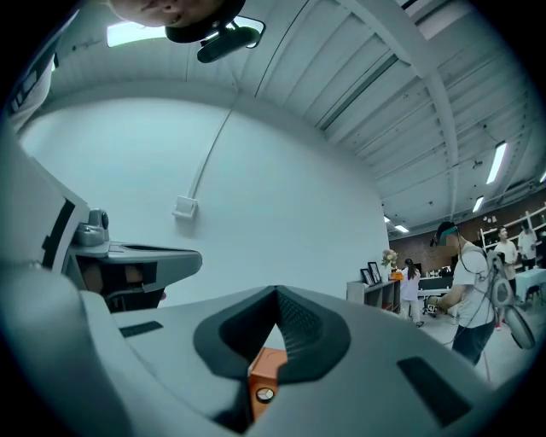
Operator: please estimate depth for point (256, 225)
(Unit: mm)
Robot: 624 mm or so.
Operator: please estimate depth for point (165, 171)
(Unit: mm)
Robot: 487 mm or so.
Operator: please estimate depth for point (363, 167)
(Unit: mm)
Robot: 1504 mm or so.
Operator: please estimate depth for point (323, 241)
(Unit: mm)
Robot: 790 mm or so.
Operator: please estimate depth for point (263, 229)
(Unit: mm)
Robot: 635 mm or so.
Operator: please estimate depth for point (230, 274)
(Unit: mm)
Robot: 513 mm or so.
